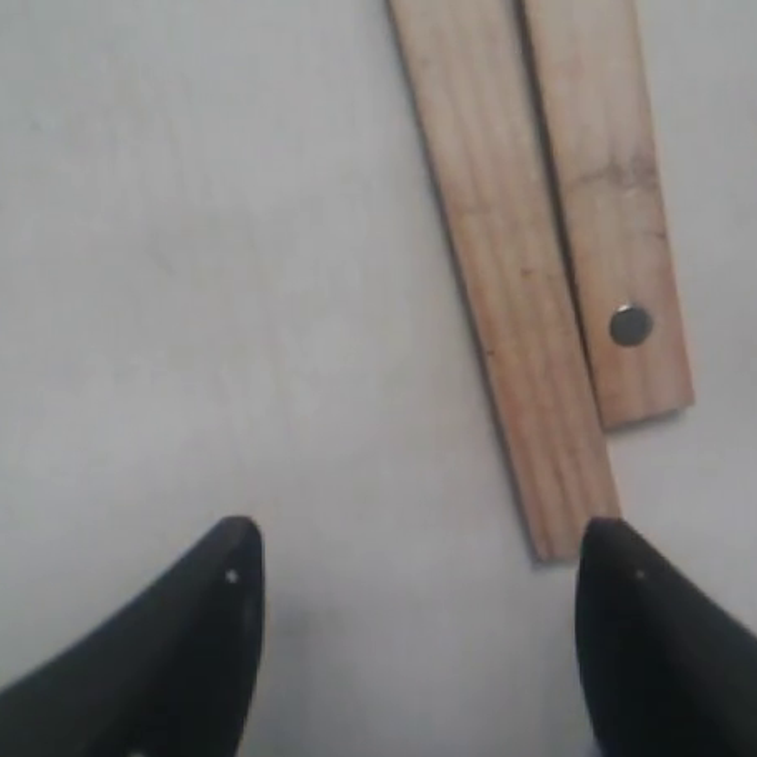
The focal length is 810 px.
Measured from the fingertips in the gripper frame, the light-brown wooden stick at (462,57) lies 1cm to the right, 7cm up and 4cm forward.
